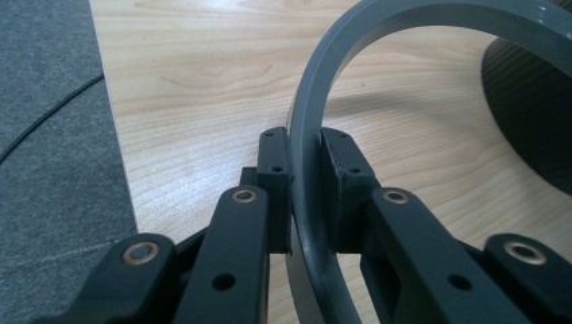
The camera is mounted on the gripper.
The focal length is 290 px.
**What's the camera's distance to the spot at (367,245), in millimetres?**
82 millimetres

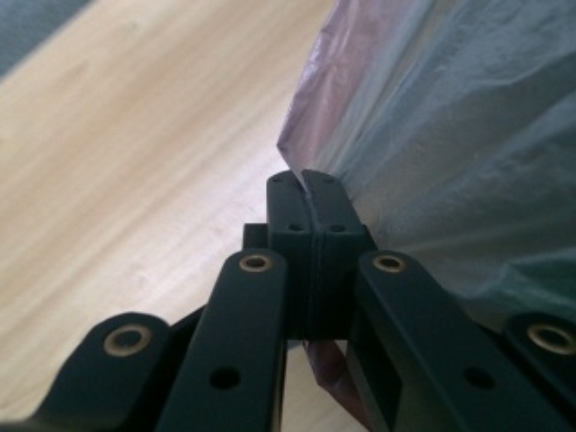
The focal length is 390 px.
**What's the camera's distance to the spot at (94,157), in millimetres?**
297 millimetres

